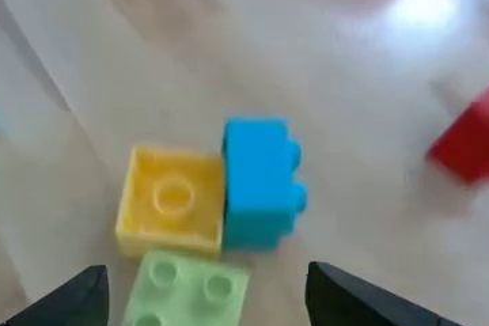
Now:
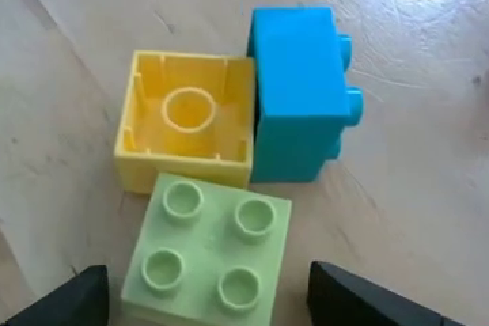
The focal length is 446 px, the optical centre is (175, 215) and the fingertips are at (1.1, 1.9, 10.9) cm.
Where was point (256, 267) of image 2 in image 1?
out of view
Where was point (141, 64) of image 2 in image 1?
[139, 159]
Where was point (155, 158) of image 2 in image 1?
[146, 237]
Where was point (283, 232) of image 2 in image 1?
[240, 300]
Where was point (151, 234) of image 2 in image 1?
[139, 299]
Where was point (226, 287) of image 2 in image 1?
out of view
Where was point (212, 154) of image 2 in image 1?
[190, 233]
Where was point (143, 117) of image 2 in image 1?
[138, 202]
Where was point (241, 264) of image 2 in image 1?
[207, 324]
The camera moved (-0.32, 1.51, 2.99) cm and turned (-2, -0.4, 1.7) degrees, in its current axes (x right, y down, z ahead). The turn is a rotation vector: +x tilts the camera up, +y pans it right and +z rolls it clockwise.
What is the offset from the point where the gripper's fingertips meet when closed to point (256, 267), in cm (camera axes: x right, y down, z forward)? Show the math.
Match in image 1: out of view, so can't triangulate
Estimated depth ≈ 9.4 cm
Right of the camera = (x - centre x) · depth / focal length = (256 - 175) · 9.4 / 446 = 1.7 cm
Down from the camera = (y - centre y) · depth / focal length = (267 - 215) · 9.4 / 446 = 1.1 cm
From the fingertips = (right, down, depth) - fingertips = (1.7, 1.1, 9.4) - (1.1, 1.9, 10.9) = (0.6, -0.8, -1.5) cm
Between the fingers? maybe
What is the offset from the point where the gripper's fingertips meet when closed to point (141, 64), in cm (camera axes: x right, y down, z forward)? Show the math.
Match in image 1: (139, 159)
Lens distortion: small
Corrected for the turn = (139, 159) rotated by (2, 0.4, -1.7) degrees = (140, 144)
Parallax in y = 144 - 64 = 80 px
Pixels from centre = 144 - 215 = -71 px
Depth = (focal length · move down - pixels from centre · move ahead) / parallax = (446 · 1.51 - (-71) · 2.99) / 80 = (673.46 - (-212.29)) / 80 = 885.75 / 80 = 11.1 cm
Right of the camera = (x - centre x) · depth / focal length = (141 - 175) · 11.1 / 446 = -0.8 cm
Down from the camera = (y - centre y) · depth / focal length = (64 - 215) · 11.1 / 446 = -3.8 cm
From the fingertips = (right, down, depth) - fingertips = (-0.8, -3.8, 11.1) - (1.1, 1.9, 10.9) = (-1.9, -5.7, 0.2) cm
Between the fingers? no
